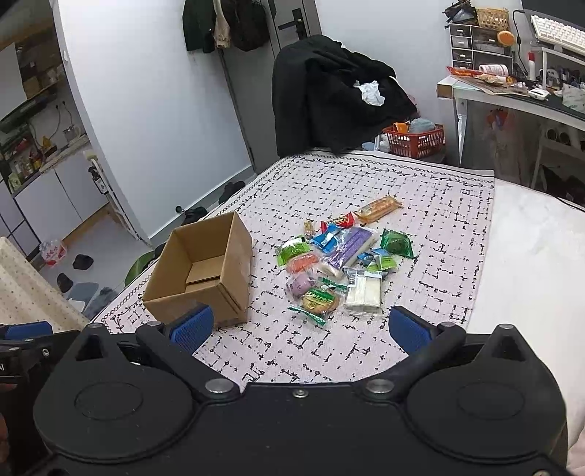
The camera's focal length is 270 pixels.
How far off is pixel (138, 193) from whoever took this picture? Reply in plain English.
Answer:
1.336 meters or so.
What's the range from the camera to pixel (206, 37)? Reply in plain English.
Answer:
Pixel (206, 37) sits about 1.102 meters away.
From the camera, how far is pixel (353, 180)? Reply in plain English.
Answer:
Pixel (353, 180) sits about 0.665 meters away.
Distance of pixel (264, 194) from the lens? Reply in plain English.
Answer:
Depth: 0.719 meters.
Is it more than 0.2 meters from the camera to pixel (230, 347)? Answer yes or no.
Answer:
Yes
